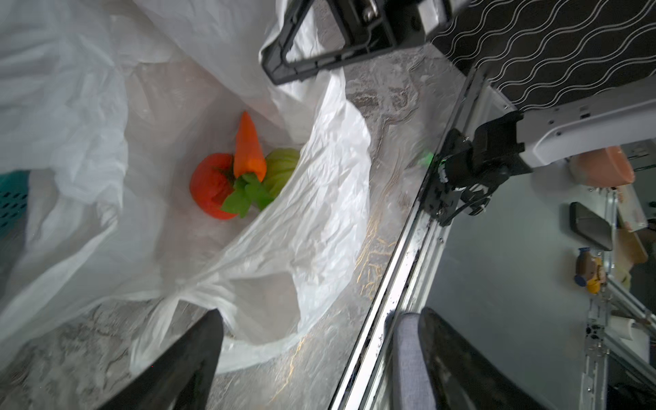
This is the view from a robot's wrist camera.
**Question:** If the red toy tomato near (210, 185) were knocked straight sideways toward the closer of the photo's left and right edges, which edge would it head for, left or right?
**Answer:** Left.

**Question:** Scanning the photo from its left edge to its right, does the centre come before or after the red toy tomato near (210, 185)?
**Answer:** After.

